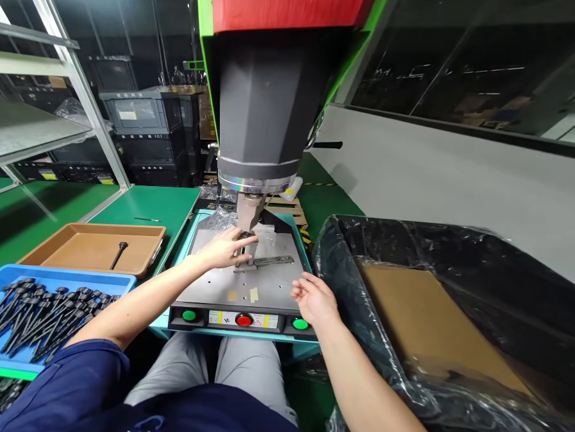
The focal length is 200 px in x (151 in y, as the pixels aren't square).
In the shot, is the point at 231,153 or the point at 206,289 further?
the point at 206,289

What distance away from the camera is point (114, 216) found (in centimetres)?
70.2

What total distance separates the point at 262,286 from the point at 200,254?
0.276m

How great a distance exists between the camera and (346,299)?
59.0 centimetres

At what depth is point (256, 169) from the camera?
0.309 meters

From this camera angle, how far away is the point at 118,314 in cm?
23.8

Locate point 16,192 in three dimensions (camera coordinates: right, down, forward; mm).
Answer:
(-1425, -179, 685)

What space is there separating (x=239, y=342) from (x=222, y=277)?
23.5cm

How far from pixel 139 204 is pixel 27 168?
1286 millimetres

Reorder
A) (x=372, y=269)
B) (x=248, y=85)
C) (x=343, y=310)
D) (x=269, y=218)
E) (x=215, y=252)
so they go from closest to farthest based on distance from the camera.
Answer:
1. (x=248, y=85)
2. (x=215, y=252)
3. (x=343, y=310)
4. (x=269, y=218)
5. (x=372, y=269)

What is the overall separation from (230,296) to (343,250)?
38.6 cm

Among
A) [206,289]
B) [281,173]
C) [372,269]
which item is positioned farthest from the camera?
[372,269]

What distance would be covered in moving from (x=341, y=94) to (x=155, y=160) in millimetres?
3363

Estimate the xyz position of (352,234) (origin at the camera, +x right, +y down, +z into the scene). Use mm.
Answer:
(230, 96, 883)

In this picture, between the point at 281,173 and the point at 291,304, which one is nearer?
the point at 281,173

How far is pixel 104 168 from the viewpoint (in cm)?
119.6

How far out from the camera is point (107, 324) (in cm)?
22.3

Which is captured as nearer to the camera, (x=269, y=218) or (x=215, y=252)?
(x=215, y=252)

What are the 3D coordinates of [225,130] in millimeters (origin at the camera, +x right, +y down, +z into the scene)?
(-88, -166, 283)

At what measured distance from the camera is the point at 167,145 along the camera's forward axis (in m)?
1.211

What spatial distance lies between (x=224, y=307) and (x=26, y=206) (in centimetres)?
113.9

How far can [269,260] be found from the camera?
645 mm

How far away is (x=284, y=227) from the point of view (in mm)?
834
